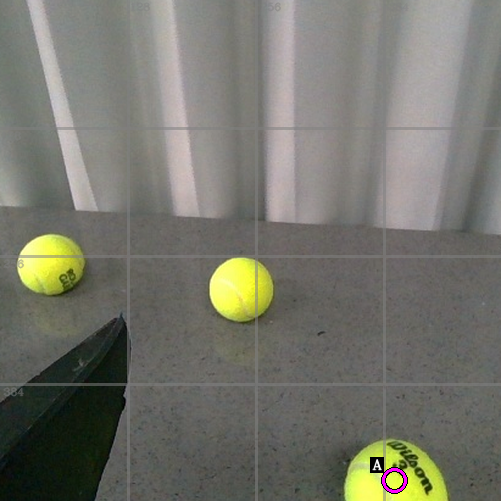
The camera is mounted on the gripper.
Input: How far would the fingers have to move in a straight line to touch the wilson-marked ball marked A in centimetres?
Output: approx. 25.0cm
